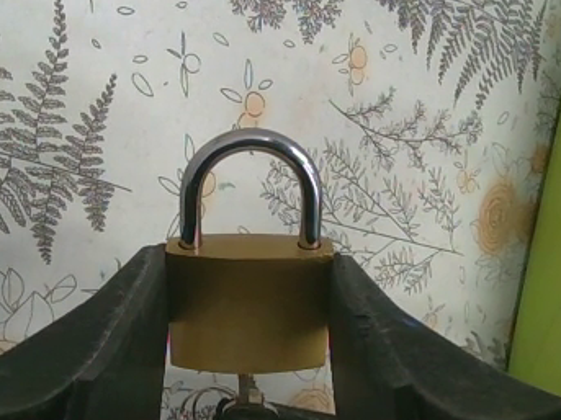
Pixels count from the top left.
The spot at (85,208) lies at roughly 198 mm from the camera.
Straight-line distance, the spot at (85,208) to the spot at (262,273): 83 mm.
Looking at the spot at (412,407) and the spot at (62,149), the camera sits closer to the spot at (412,407).
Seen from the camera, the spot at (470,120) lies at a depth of 339 mm.
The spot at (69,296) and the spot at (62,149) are 46 mm apart.
